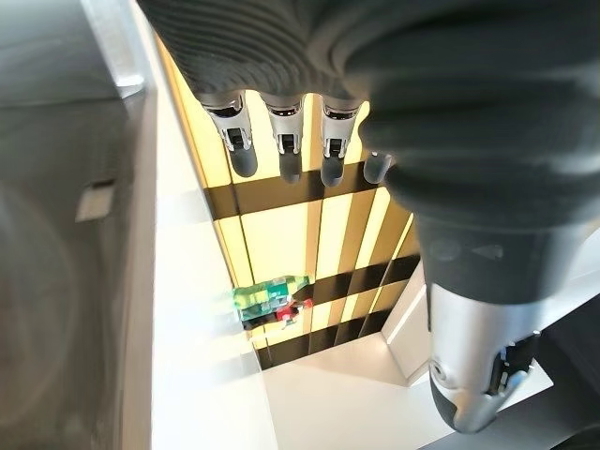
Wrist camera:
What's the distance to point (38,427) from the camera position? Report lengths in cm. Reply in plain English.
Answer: That's 14.7 cm.
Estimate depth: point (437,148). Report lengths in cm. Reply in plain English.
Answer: I'd say 6.1 cm.
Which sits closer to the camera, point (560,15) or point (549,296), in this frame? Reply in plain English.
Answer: Should be point (560,15).
